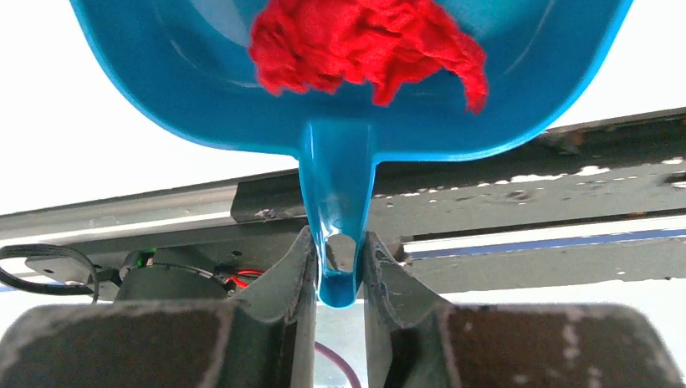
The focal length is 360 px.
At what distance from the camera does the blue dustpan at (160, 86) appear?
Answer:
93 millimeters.
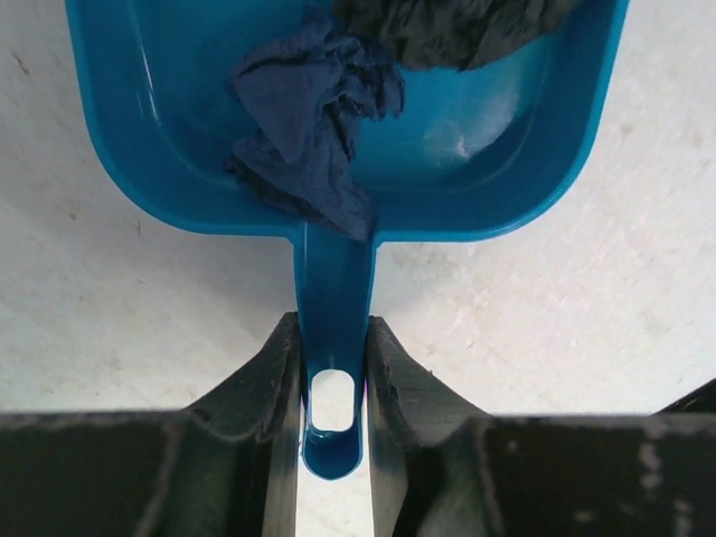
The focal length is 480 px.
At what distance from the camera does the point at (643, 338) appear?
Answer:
159 millimeters.
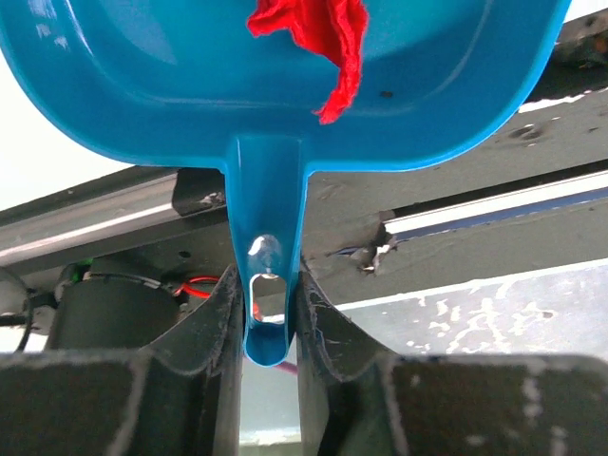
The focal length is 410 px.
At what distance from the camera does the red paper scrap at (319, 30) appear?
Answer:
98 millimeters.
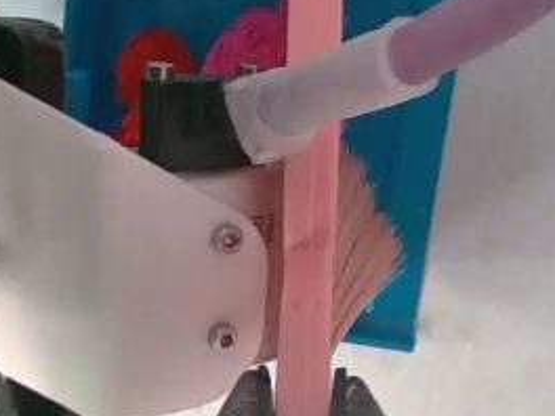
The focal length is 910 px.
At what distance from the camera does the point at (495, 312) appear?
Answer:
279 millimeters.
